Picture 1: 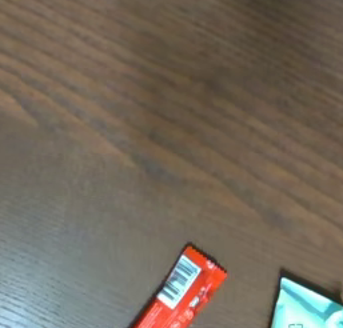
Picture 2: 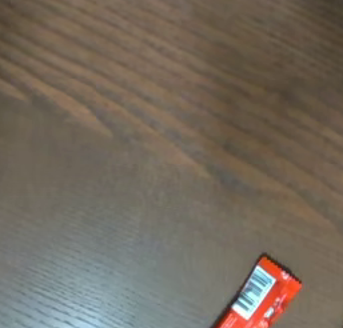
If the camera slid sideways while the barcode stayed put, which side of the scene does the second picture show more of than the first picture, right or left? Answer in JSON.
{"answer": "left"}
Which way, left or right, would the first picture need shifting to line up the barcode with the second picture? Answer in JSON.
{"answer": "right"}
